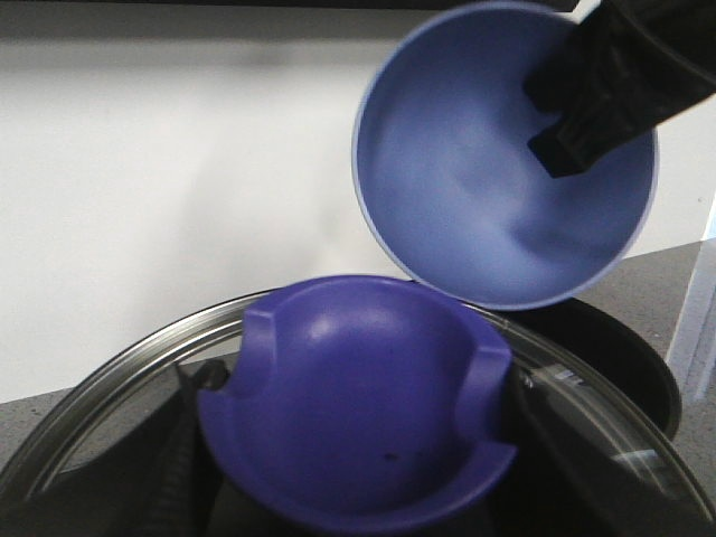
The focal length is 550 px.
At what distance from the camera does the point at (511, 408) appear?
roughly 10.5 centimeters
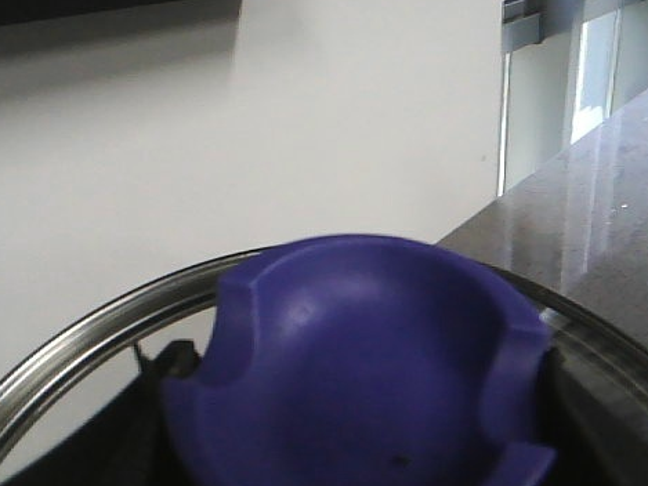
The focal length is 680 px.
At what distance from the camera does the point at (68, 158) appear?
roughly 37.2 centimeters
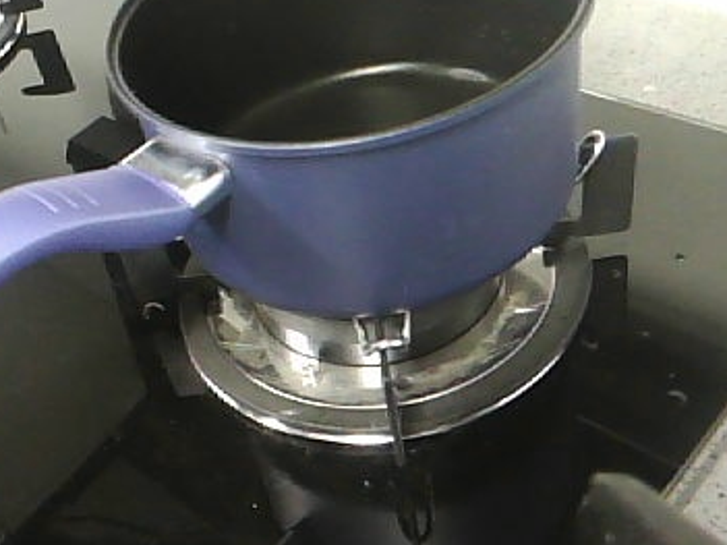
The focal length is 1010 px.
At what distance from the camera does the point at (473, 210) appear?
roughly 33.4 centimeters
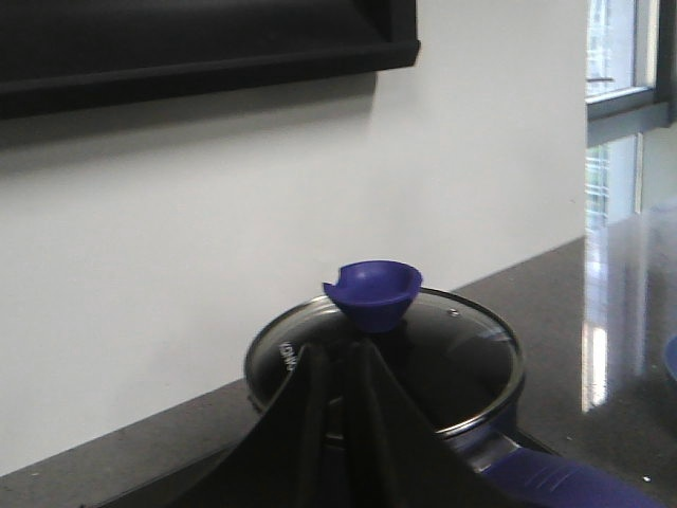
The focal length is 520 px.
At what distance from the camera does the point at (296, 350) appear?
roughly 33.6 centimeters
